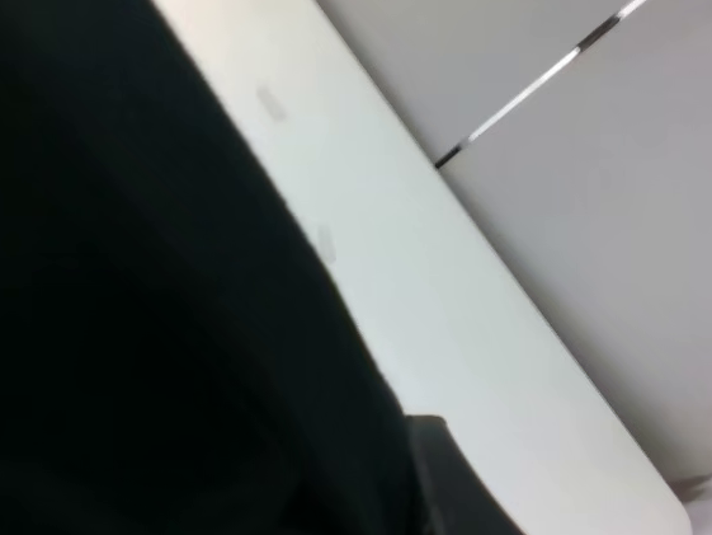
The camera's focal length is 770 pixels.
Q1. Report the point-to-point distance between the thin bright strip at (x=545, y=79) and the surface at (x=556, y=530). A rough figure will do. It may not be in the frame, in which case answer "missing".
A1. 15 inches

